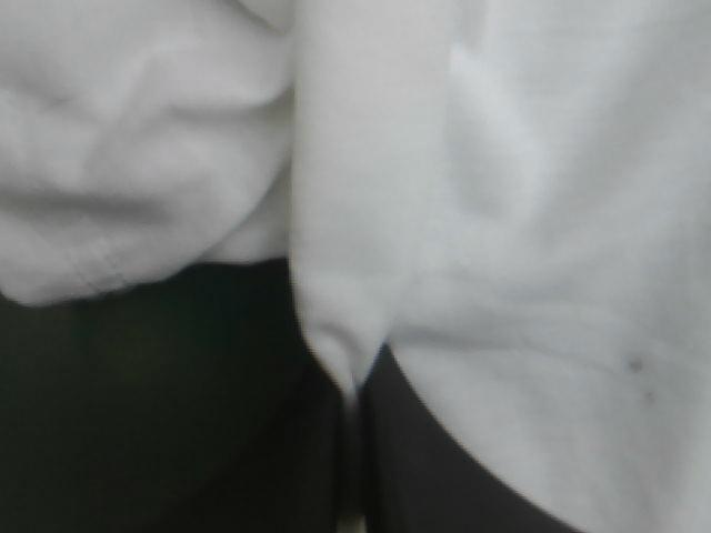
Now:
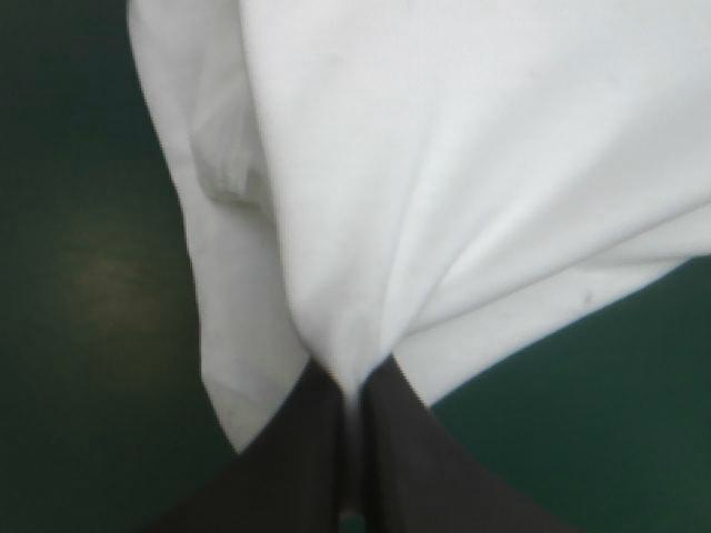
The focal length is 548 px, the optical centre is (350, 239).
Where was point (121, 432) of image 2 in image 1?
out of view
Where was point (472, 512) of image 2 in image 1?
on the gripper
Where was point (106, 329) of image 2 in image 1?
out of view
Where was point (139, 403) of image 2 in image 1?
out of view
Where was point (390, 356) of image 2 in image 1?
on the gripper
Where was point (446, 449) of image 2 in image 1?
on the gripper
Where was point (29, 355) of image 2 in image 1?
out of view
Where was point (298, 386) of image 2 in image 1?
on the gripper
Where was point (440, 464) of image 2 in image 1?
on the gripper
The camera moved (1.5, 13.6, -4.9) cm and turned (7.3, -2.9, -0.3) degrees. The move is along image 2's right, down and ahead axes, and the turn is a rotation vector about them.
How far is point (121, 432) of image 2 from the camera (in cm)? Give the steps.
Match in image 1: out of view, so can't triangulate
Depth: about 19.8 cm
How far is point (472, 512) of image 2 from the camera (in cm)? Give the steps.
Match in image 1: it moves with the camera, so can't triangulate
Depth: about 6.2 cm
